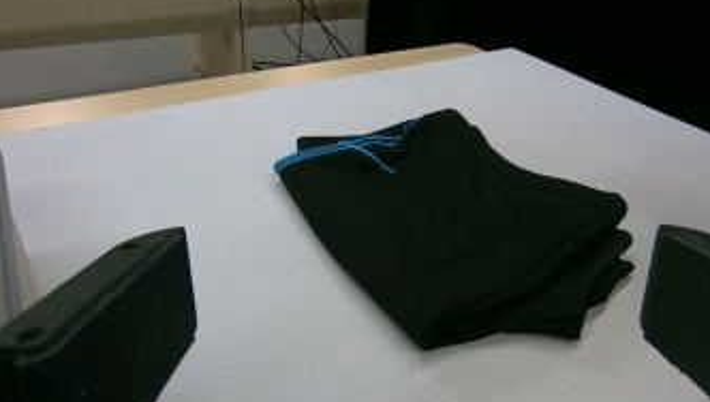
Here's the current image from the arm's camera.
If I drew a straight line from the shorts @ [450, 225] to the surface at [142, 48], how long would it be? Approximately 2.415 m.
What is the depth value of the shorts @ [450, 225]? Depth: 0.306 m.
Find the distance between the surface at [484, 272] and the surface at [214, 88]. 0.398 m
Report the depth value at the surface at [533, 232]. 0.295 m from the camera.
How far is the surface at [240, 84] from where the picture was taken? That's 0.551 m.
